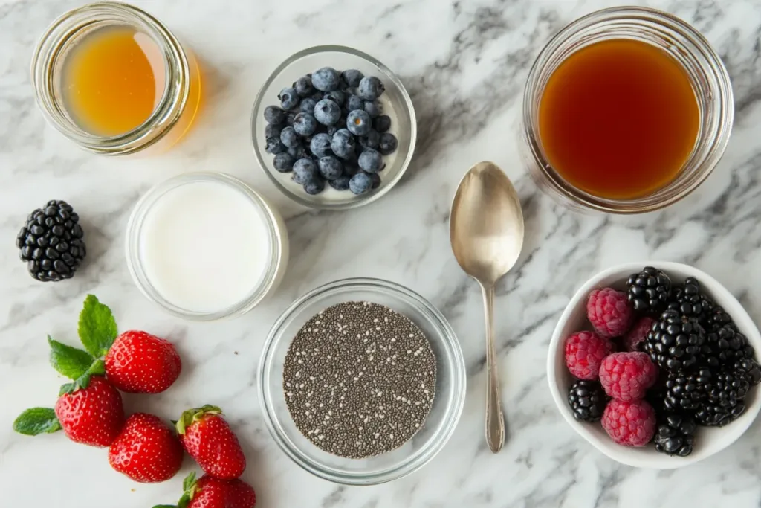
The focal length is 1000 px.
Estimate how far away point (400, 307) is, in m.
0.474
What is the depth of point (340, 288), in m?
0.468
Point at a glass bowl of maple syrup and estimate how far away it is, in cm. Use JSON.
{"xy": [626, 112], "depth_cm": 42.9}
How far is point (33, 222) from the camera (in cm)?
45.7
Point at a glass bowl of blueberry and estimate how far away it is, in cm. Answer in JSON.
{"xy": [334, 128], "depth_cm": 43.1}
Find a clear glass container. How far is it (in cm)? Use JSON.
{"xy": [678, 50], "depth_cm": 43.2}
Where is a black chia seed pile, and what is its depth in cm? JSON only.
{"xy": [359, 379], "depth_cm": 46.5}
